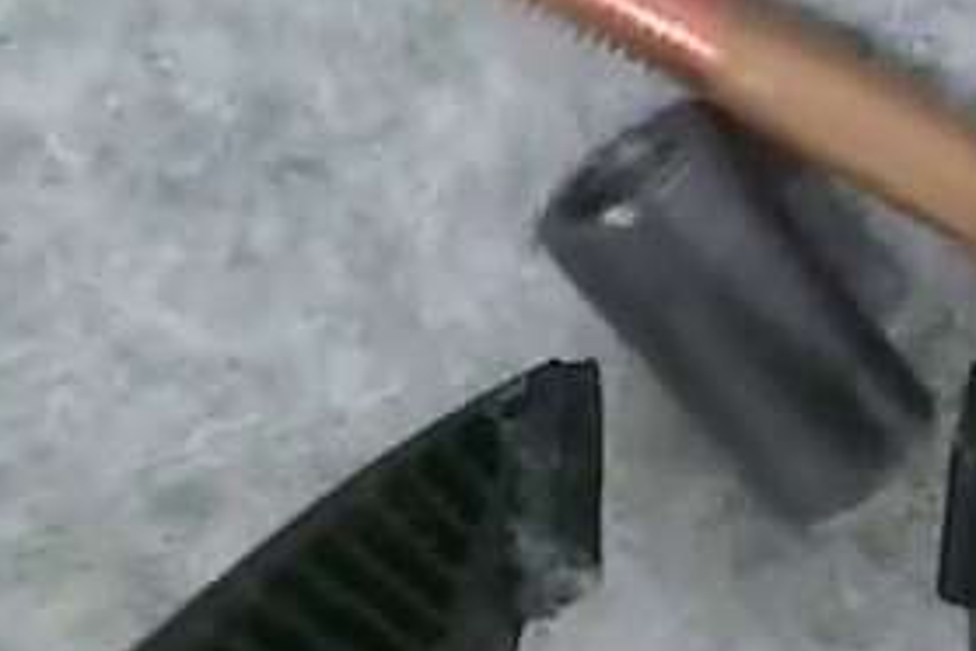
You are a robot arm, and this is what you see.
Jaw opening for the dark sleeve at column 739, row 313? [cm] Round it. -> Around 2 centimeters across.
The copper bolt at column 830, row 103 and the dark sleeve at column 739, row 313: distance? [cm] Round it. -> 2 centimeters or so.
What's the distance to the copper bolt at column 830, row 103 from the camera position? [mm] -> 132 millimeters or so.
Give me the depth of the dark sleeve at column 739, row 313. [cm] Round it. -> 13 centimeters from the camera.
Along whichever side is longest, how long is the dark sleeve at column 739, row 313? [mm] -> Estimated 37 millimeters.
